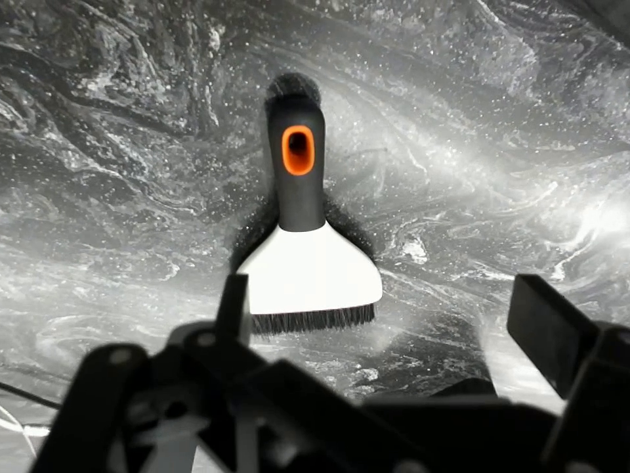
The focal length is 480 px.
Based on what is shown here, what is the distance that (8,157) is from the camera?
32.9 centimetres

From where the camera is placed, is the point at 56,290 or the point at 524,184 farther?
the point at 56,290

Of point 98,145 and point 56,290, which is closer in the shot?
point 98,145

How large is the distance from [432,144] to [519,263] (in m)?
0.205

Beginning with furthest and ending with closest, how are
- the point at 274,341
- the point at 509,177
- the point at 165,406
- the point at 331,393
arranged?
1. the point at 274,341
2. the point at 509,177
3. the point at 165,406
4. the point at 331,393

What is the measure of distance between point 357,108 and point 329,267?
0.149 m

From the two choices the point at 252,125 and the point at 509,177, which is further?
the point at 509,177

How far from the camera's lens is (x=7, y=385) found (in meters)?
0.594

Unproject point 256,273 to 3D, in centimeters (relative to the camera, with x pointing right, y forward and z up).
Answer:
(-5.3, 42.8, -3.3)

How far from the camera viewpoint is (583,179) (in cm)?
41.0

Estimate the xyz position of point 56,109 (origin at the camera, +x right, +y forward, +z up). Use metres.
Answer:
(-0.168, 0.304, 0.083)

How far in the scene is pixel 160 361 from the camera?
4.39 inches

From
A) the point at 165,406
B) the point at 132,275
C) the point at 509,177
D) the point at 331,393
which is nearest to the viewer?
the point at 331,393

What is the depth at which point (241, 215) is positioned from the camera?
0.401 metres

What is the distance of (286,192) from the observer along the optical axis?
0.346 metres

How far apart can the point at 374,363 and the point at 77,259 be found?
41.2 cm

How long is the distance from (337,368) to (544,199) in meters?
0.362

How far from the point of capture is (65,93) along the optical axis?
297 millimetres

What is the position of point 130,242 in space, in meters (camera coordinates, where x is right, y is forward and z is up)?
(-0.160, 0.411, -0.005)

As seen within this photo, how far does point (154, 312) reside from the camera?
50.2 cm

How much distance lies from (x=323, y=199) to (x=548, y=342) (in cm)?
27.0

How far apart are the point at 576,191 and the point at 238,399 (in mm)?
410

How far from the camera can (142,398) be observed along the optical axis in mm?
102
